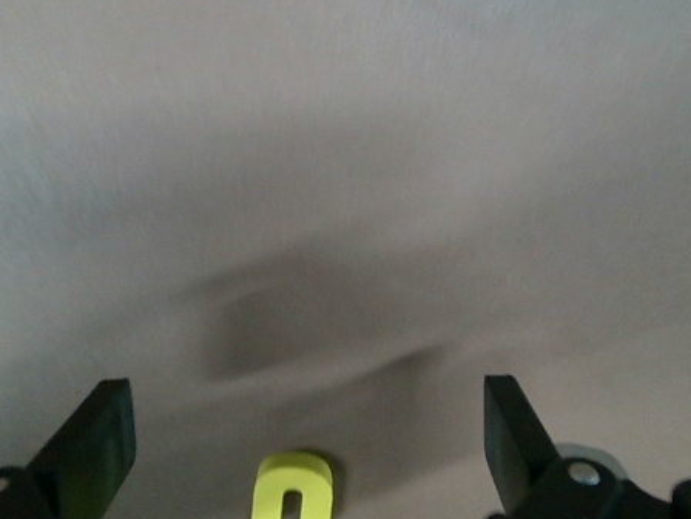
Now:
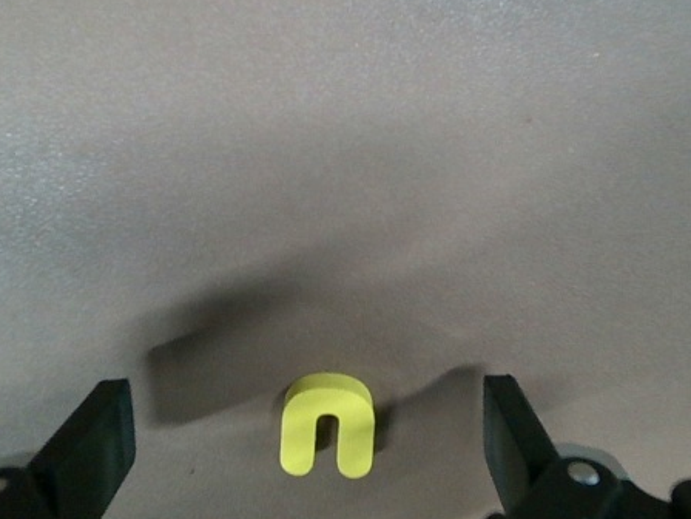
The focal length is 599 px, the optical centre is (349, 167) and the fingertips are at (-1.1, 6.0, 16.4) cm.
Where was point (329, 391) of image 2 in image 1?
[295, 470]
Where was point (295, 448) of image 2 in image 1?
[264, 513]
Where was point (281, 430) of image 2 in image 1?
[253, 495]
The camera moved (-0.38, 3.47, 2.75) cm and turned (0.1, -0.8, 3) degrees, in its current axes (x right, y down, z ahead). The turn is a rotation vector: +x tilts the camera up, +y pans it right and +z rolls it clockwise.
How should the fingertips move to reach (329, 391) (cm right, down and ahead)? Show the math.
Same point in image 1: (295, 470)
Lens distortion: small
Corrected for the turn = (295, 470) rotated by (-0.1, 0.8, -3) degrees = (319, 473)
Shift in y = 473 - 391 = 82 px
Pixels from centre = 473 - 167 = 306 px
Depth = (focal length * move down - pixels from centre * move ahead) / shift = (599 * 3.47 - 306 * 2.75) / 82 = (2078.53 - 841.5) / 82 = 1237.03 / 82 = 15.1 cm
Right of the camera = (x - centre x) * depth / focal length = (329 - 349) * 15.1 / 599 = -0.5 cm
Down from the camera = (y - centre y) * depth / focal length = (391 - 167) * 15.1 / 599 = 5.6 cm
From the fingertips = (right, down, depth) - fingertips = (-0.5, 5.6, 15.1) - (-1.1, 6.0, 16.4) = (0.6, -0.4, -1.3) cm
Between the fingers? yes
